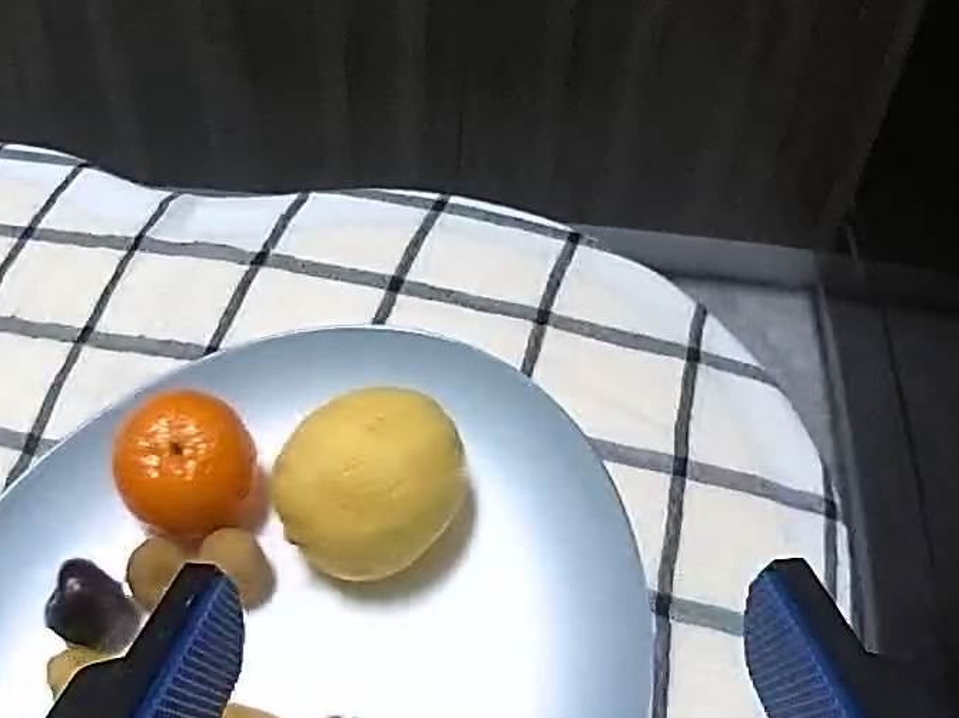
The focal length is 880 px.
Operator: If the camera's axes are x right, y down, z forward, what are the coordinates of the dark plum relative to the camera, in meters?
Robot: (-0.124, 0.079, 0.243)
Operator: Provide the 3D position vector of the lemon in the camera's frame, axes x right, y down, z forward, in meters.
Robot: (-0.035, 0.040, 0.245)
